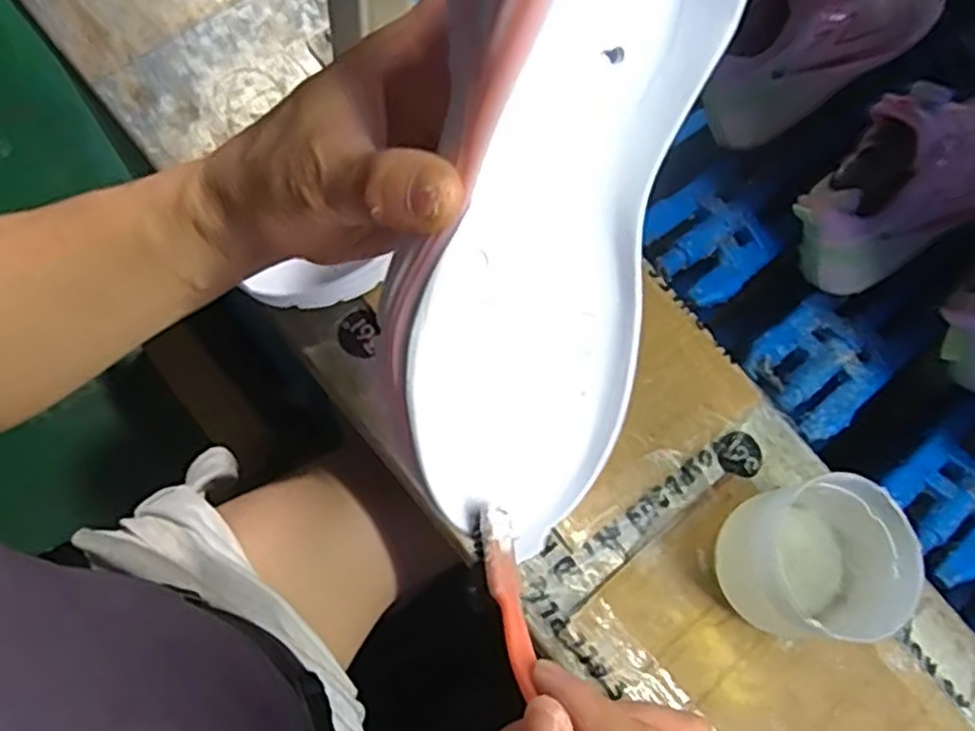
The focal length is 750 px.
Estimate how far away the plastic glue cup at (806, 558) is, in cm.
46.0
